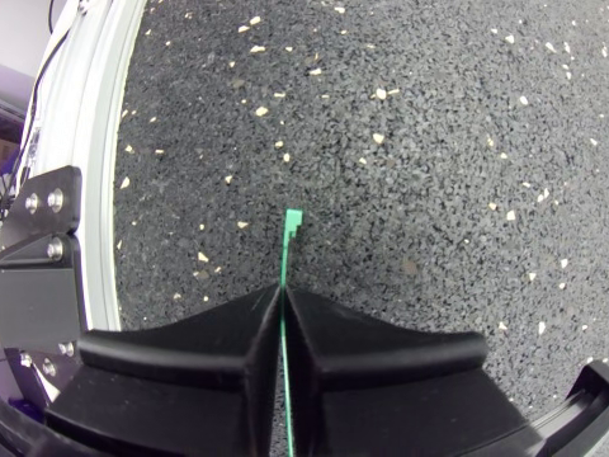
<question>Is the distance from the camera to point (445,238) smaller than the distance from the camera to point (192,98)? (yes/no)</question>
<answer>Yes.</answer>
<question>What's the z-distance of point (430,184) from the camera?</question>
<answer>~11.3cm.</answer>
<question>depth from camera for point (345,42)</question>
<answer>~12.1cm.</answer>
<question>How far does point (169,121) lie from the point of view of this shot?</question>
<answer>~14.1cm.</answer>
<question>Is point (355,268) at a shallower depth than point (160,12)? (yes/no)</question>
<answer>Yes.</answer>
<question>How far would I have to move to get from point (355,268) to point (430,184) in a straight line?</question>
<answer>~4.8cm.</answer>
